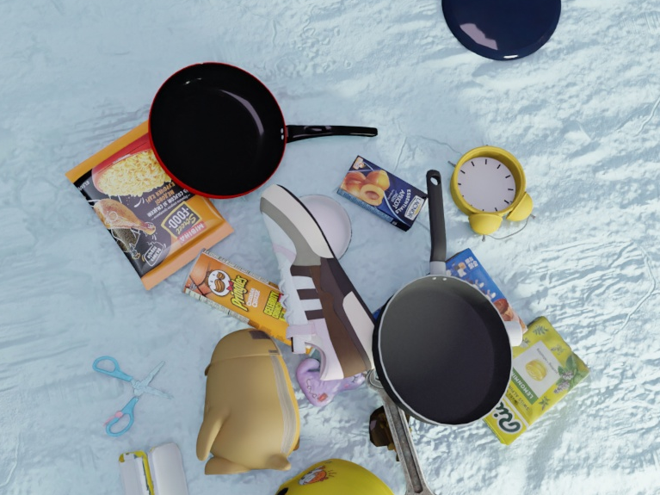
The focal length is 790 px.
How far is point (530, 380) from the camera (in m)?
1.19
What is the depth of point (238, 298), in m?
1.14
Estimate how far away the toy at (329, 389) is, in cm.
119.5
